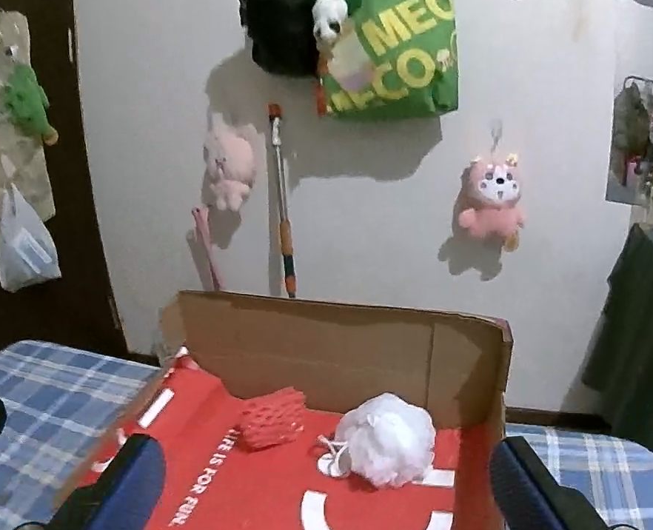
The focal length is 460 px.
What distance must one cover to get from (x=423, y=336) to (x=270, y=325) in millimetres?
161

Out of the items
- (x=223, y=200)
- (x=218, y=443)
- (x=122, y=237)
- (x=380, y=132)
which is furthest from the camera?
(x=122, y=237)

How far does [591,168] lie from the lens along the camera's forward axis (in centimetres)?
110.1

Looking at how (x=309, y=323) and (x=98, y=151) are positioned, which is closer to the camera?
(x=309, y=323)

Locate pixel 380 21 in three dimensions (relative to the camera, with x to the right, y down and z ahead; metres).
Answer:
(0.124, -0.567, 0.949)

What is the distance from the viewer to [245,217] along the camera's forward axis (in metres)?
1.475

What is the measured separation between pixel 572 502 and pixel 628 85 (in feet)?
4.302

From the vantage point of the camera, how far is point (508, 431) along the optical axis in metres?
0.451

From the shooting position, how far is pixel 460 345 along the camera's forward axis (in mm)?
428

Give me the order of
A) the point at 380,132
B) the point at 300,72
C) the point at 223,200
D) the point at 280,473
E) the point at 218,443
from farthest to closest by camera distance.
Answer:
the point at 223,200
the point at 380,132
the point at 300,72
the point at 218,443
the point at 280,473

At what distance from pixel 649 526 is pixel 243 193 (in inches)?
50.28

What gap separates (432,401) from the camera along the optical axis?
17.95 inches

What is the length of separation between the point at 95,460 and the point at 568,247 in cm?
127.3

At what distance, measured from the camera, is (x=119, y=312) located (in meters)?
1.824

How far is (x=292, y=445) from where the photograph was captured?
450 millimetres

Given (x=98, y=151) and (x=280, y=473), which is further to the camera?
(x=98, y=151)

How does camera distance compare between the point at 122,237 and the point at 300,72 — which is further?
the point at 122,237

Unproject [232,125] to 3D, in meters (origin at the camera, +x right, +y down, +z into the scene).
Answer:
(-0.292, -0.442, 1.370)

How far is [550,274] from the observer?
49.08 inches

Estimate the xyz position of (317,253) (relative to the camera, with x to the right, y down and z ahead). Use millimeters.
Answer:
(-29, -37, 1448)

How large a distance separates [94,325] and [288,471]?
1.548 meters

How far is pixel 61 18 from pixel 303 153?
1078mm

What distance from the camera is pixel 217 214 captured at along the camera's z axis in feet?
4.931
